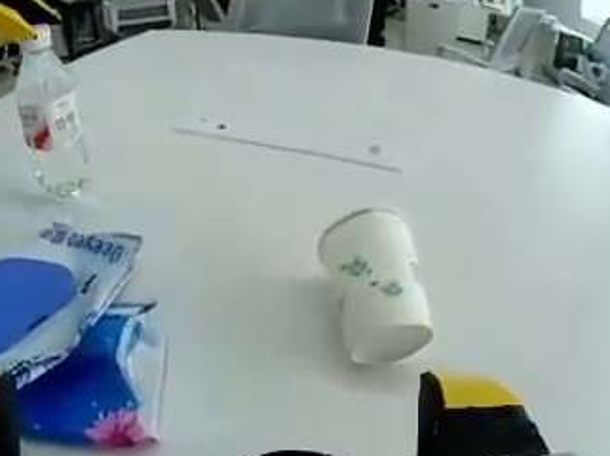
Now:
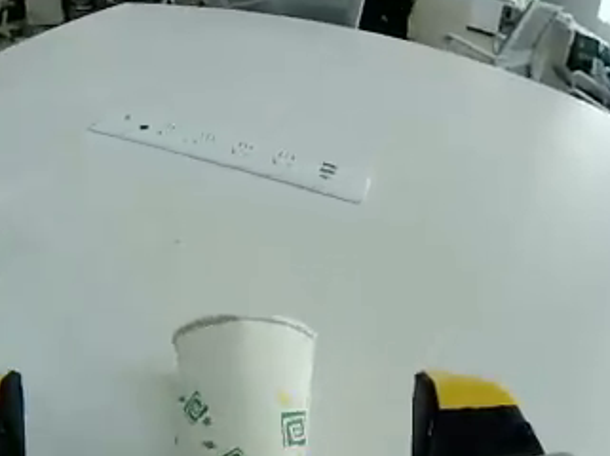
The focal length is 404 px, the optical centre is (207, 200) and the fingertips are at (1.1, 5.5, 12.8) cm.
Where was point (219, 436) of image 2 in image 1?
[379, 276]
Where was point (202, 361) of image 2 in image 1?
[350, 243]
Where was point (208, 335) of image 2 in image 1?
[352, 225]
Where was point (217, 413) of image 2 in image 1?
[374, 265]
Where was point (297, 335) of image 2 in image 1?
[405, 226]
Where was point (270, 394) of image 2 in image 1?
[402, 252]
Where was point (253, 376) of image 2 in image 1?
[388, 242]
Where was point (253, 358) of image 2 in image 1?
[385, 232]
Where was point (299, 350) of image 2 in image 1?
[407, 232]
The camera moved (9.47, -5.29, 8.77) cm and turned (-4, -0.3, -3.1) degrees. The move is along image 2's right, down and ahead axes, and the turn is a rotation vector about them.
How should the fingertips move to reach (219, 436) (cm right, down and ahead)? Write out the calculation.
In image 1: (379, 276)
Lens distortion: too large to triangulate
Depth: about 13.3 cm
Right of the camera: about 0.4 cm
Down from the camera: about 8.9 cm
Offset = (right, down, depth) - fingertips = (0.4, 8.9, 13.3) - (1.1, 5.5, 12.8) = (-0.7, 3.4, 0.5) cm
Between the fingers? no
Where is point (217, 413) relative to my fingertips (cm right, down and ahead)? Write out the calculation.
In image 1: (374, 265)
Lens distortion: too large to triangulate
Depth: about 13.9 cm
Right of the camera: about 0.4 cm
Down from the camera: about 8.1 cm
Offset = (right, down, depth) - fingertips = (0.4, 8.1, 13.9) - (1.1, 5.5, 12.8) = (-0.7, 2.6, 1.1) cm
Between the fingers? no
